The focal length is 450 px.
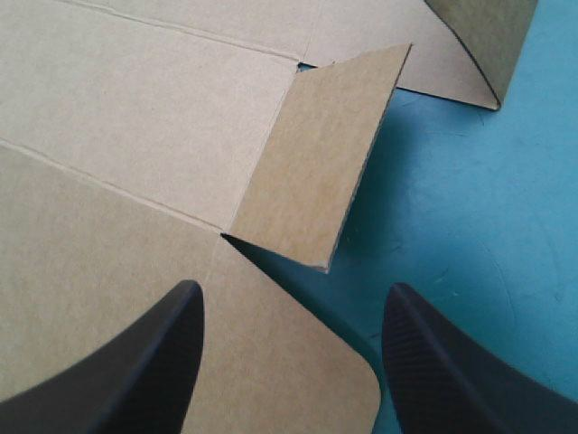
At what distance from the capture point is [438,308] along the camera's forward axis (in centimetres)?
20.5

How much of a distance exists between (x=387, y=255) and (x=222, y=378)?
0.11m

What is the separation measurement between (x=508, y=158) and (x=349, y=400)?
0.437ft

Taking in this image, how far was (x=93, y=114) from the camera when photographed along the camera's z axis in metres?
0.28

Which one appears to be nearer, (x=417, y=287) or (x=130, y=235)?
(x=417, y=287)

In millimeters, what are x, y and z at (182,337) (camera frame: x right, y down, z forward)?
(-24, 32, 101)

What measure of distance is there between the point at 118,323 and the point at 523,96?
0.797ft

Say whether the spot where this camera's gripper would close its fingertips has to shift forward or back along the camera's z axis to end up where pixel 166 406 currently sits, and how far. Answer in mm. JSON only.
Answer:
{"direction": "back", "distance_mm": 30}

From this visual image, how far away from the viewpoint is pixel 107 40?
28.8 centimetres

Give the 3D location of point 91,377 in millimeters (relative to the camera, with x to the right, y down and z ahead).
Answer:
(-32, 30, 74)

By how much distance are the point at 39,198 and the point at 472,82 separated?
26.5cm

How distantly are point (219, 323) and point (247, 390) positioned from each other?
1.43 inches

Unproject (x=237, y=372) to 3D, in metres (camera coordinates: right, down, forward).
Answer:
(-0.026, 0.091, 0.232)

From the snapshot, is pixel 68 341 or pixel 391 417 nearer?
pixel 391 417

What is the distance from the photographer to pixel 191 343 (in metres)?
0.11

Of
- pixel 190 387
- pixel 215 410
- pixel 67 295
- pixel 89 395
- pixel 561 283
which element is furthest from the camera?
pixel 67 295

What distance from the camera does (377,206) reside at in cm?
22.0

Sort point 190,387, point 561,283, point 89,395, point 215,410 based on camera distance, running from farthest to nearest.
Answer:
point 215,410
point 561,283
point 190,387
point 89,395

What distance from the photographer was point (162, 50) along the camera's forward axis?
0.27 m

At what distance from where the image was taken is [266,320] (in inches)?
9.05

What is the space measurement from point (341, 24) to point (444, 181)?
0.10m

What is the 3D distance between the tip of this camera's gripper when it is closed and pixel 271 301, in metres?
0.11

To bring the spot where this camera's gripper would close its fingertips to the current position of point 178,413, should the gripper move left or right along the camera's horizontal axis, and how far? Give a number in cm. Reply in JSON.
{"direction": "left", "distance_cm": 2.6}

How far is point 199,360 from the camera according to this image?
118mm

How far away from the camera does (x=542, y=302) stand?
0.19 meters

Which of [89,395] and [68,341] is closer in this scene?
[89,395]

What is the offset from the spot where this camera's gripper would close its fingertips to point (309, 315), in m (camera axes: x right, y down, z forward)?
(0.009, 0.027, 0.099)
